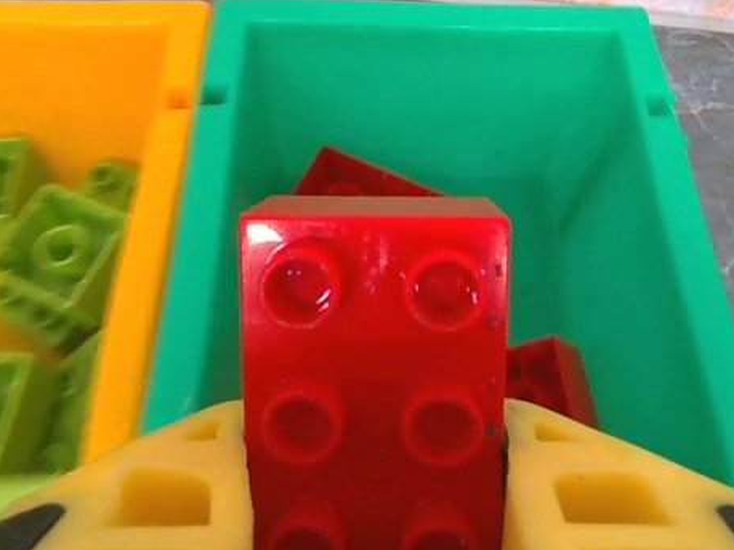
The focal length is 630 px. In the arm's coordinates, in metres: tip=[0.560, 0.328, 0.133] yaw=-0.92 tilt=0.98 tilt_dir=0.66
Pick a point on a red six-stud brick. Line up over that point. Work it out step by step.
Red six-stud brick: pixel (375, 366)
Where the gripper would land: (388, 435)
Gap right in the image ≈ -0.002 m
Gap up in the image ≈ 0.003 m
Image right, in the arm's axes = (cos(yaw), sin(yaw)) = (cos(-0.92), sin(-0.92)) = (0.606, -0.796)
Image up, in the arm's axes = (-sin(yaw), cos(yaw)) = (0.796, 0.606)
Move = gap right · image right + gap up · image up = -0.002 · (0.606, -0.796) + 0.003 · (0.796, 0.606) = (0.001, 0.003) m
Target = tip + move = (0.560, 0.328) + (0.001, 0.003) = (0.561, 0.331) m
Distance to move = √(0.001² + 0.003²) = 0.003 m
Lined up already (within 0.02 m)? 0.003 < 0.02, so yes
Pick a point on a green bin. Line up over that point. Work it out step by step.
Green bin: pixel (420, 77)
Where the gripper would land: (388, 435)
Gap right in the image ≈ 0.008 m
Gap up in the image ≈ 0.107 m
Image right, in the arm's axes = (cos(yaw), sin(yaw)) = (cos(-0.92), sin(-0.92)) = (0.606, -0.796)
Image up, in the arm's axes = (-sin(yaw), cos(yaw)) = (0.796, 0.606)
Move = gap right · image right + gap up · image up = 0.008 · (0.606, -0.796) + 0.107 · (0.796, 0.606) = (0.090, 0.058) m
Target = tip + move = (0.560, 0.328) + (0.090, 0.058) = (0.650, 0.386) m
Distance to move = √(0.090² + 0.058²) = 0.107 m
Lined up already (within 0.02 m)? 0.107 ≥ 0.02, so no
